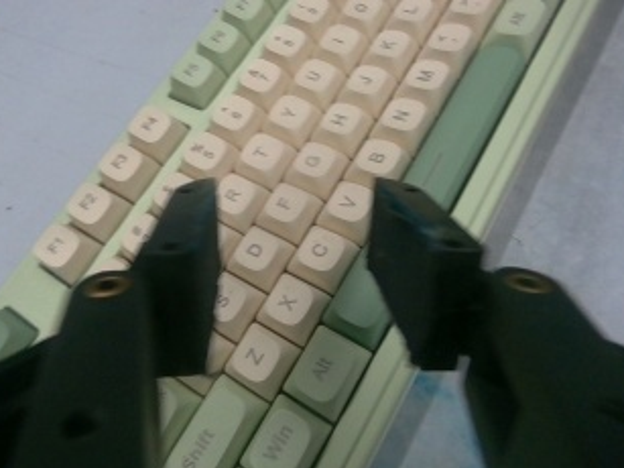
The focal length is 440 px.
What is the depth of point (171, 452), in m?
0.127
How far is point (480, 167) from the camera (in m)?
0.145
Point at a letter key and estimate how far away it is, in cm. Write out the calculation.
Location: (289, 204)
Opposite edges: (267, 201), (311, 223)
Span in the image = √((311 - 267)² + (223 - 201)²) = 49 px
True span ≈ 1.7 cm
Depth = focal length · true span / span in the image = 440 · 1.7 / 49 = 15.3 cm
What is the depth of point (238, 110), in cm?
16.6
